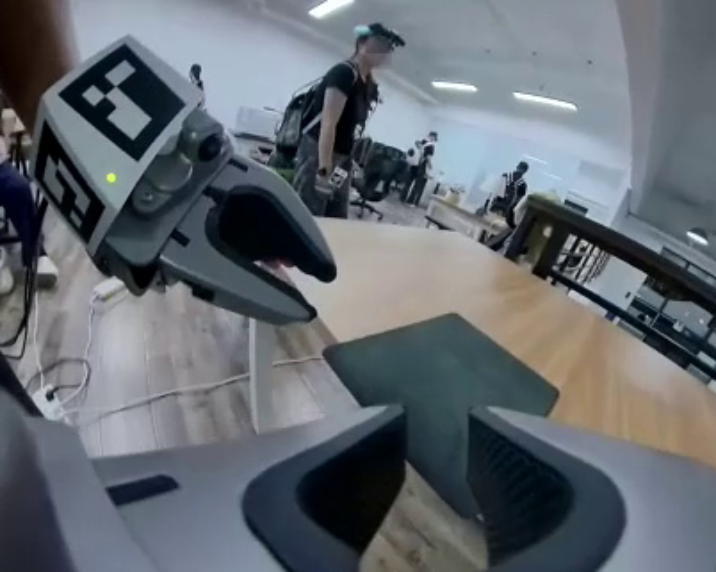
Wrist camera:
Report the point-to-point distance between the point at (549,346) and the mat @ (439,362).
0.25 metres

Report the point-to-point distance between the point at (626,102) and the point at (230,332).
5.76 metres

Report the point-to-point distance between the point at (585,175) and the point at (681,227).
2.43 metres

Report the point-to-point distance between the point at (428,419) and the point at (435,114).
7.15 metres

